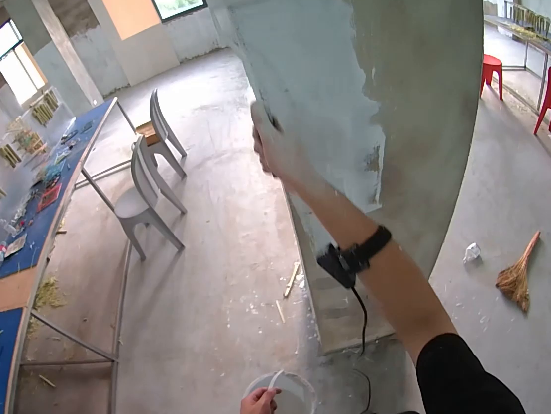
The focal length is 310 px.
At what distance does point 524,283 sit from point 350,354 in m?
1.24

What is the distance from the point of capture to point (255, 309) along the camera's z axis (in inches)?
69.06

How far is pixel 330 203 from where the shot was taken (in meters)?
0.39

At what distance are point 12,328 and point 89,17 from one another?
635.8 cm

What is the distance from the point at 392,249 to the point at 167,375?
169.8 cm

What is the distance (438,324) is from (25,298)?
162.6 cm

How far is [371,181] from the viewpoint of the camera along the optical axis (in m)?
0.66

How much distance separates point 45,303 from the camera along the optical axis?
208.5cm

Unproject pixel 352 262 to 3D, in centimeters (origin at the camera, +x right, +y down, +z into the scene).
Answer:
(10.2, 7.1, 38.6)

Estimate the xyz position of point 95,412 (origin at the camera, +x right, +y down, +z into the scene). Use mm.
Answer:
(-1091, 1273, 1322)

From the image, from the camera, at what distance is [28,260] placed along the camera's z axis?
1.28m

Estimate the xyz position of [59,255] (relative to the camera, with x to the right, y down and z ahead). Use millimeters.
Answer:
(-2167, 455, 2484)

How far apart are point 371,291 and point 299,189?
0.540ft

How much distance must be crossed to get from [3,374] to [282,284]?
5.350 feet

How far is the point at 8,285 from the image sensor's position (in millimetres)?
1165

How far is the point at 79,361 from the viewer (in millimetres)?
1678

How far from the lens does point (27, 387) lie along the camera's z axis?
1494mm

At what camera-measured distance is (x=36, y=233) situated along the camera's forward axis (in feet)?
4.74
